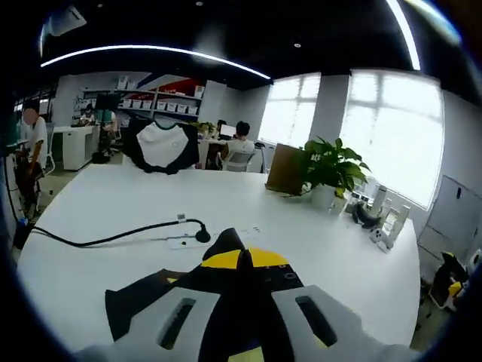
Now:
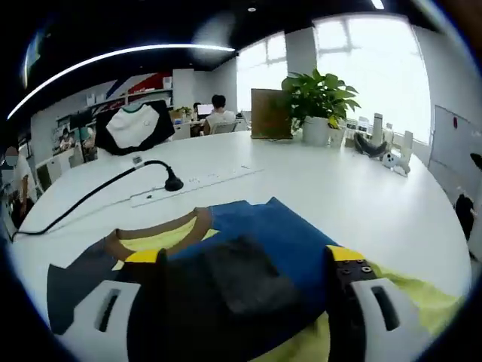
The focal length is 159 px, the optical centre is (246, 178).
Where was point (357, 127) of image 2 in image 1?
[360, 197]
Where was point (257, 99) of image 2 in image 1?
[279, 155]
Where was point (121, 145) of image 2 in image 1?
[148, 160]
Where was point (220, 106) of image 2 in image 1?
[243, 134]
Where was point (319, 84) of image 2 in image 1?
[338, 156]
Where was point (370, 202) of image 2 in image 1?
[338, 279]
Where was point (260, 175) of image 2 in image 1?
[267, 240]
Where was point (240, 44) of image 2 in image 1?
[277, 74]
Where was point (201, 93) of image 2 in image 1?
[227, 111]
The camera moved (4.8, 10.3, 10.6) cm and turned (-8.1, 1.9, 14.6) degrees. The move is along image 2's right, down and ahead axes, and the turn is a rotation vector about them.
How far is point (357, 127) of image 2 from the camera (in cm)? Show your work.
Match in image 1: (360, 197)
Lens distortion: too large to triangulate
Estimated depth ≈ 66.4 cm
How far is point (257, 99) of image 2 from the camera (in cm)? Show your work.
Match in image 1: (279, 155)
Lens distortion: too large to triangulate
Estimated depth ≈ 69.2 cm
